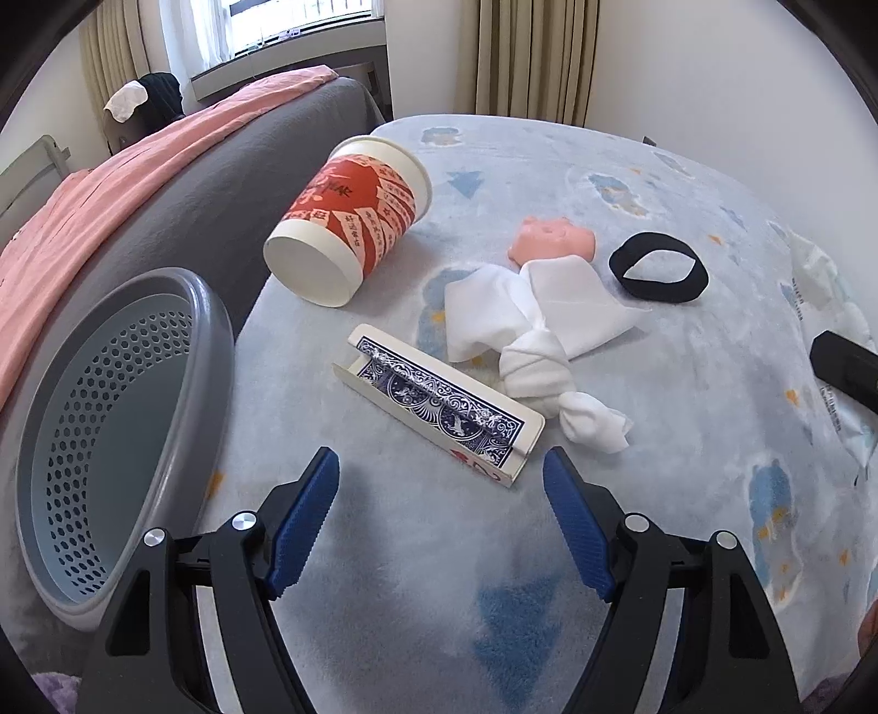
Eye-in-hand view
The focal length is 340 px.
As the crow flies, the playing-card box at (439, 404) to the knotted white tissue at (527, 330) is 4.3 centimeters.
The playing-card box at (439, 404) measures 2.8 centimeters across.
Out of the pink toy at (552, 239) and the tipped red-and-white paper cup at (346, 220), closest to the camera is the tipped red-and-white paper cup.
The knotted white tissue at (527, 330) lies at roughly 12.4 centimeters from the camera.
